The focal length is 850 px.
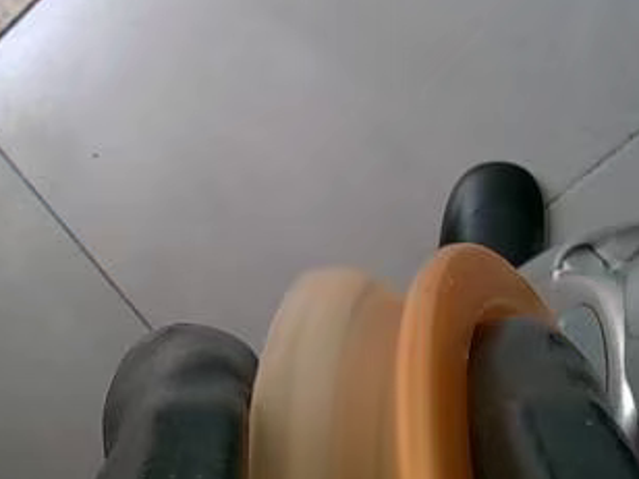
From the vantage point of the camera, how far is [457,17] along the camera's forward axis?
0.610m

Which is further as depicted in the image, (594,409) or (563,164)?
(563,164)

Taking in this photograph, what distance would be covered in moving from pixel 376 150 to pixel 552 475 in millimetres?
559

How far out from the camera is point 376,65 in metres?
0.615

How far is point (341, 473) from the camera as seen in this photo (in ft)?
0.257

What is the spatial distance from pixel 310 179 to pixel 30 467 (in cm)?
31.6

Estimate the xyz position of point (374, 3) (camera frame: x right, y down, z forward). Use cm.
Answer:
(3.9, -16.6, 61.3)

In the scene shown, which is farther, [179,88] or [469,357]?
[179,88]

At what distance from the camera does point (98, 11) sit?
24.62 inches

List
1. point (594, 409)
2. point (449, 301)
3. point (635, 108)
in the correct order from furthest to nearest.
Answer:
point (635, 108), point (449, 301), point (594, 409)

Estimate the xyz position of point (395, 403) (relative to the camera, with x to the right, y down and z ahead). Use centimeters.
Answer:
(0.8, 1.6, 8.2)

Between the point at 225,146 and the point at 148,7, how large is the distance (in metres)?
0.113

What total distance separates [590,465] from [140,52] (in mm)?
600

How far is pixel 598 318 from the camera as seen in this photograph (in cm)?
21.8

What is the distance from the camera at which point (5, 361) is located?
64.3 centimetres

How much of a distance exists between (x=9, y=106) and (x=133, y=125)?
9.6 cm

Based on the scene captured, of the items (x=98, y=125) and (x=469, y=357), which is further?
(x=98, y=125)

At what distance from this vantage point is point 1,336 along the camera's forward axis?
2.108 ft

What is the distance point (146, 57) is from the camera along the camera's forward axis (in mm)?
625

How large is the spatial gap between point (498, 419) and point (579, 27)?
580mm

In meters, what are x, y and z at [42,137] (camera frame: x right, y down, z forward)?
(-0.207, -0.076, 0.634)

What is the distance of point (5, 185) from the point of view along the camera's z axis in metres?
0.637

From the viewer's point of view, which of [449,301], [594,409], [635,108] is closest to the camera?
[594,409]
